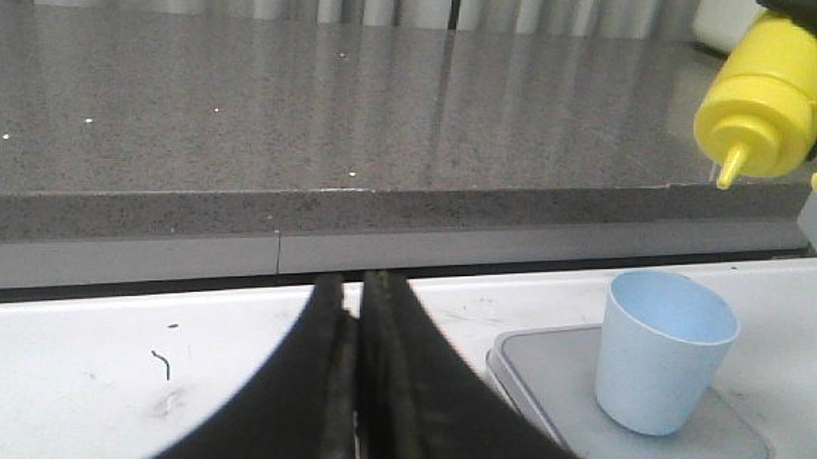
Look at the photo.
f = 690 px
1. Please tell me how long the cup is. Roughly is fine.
10 centimetres.
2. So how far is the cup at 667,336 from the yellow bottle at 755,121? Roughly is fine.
13 centimetres.
